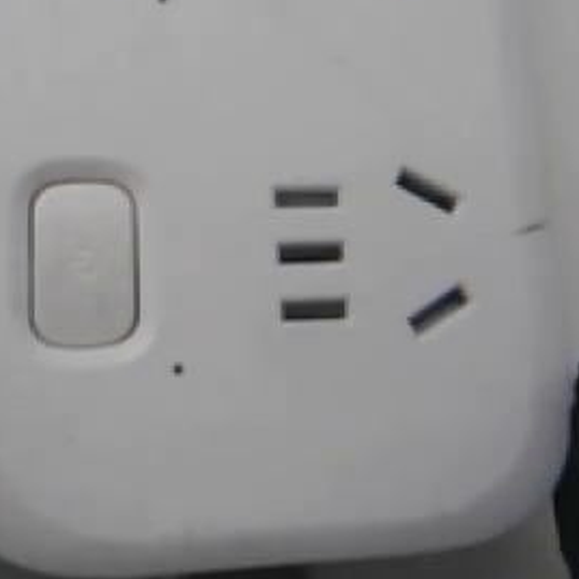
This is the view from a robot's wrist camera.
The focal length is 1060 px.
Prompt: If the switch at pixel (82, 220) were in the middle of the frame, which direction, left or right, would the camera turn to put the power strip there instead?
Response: right

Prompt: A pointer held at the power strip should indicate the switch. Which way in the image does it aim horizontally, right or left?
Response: left

